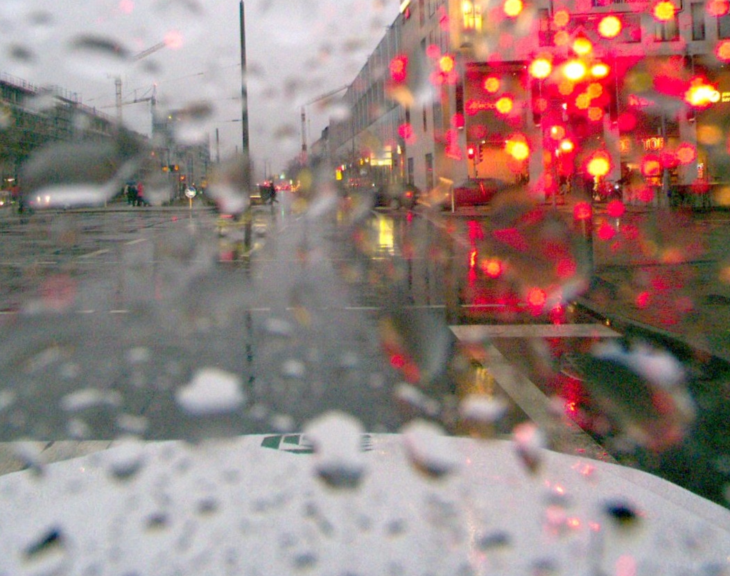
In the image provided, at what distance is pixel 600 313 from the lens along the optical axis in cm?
790

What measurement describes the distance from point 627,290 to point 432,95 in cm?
4354

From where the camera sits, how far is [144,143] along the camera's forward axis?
37.1m

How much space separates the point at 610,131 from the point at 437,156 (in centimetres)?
1207

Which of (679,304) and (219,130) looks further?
(219,130)

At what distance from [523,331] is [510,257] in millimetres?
6326

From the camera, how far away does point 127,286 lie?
31.3 ft

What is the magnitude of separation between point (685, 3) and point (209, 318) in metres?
8.55

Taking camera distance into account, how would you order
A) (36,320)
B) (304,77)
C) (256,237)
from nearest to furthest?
(36,320) < (256,237) < (304,77)

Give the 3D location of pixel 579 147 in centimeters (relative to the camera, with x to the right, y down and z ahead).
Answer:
(1799, -1194, 5775)

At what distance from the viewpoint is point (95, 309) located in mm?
7774

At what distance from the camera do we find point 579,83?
48024mm

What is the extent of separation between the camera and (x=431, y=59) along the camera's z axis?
49.4 metres

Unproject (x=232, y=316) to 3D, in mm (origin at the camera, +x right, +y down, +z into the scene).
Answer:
(-1532, 307, 7700)

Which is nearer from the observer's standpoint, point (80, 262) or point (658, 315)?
point (658, 315)

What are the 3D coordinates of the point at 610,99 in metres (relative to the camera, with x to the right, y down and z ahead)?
(16.17, -12.48, 44.88)

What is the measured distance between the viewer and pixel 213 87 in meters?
37.5

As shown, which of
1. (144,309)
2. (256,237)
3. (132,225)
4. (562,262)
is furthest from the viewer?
(132,225)

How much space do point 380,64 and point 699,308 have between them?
50.1 meters

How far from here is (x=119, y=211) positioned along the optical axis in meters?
38.0

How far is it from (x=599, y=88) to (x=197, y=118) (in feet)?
94.2

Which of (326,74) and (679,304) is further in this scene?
(326,74)

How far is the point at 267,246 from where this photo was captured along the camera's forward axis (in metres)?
18.9
